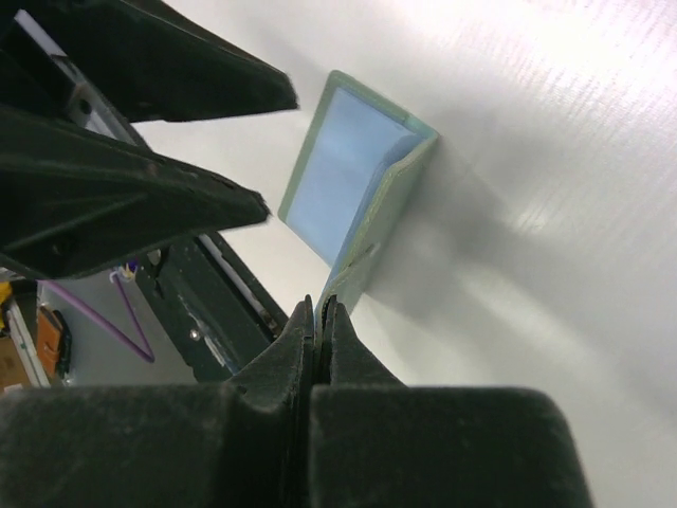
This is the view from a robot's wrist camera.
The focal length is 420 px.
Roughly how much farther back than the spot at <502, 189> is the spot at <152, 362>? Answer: About 11.7 inches further away.
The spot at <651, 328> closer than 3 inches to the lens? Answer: no
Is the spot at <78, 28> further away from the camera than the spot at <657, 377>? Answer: no
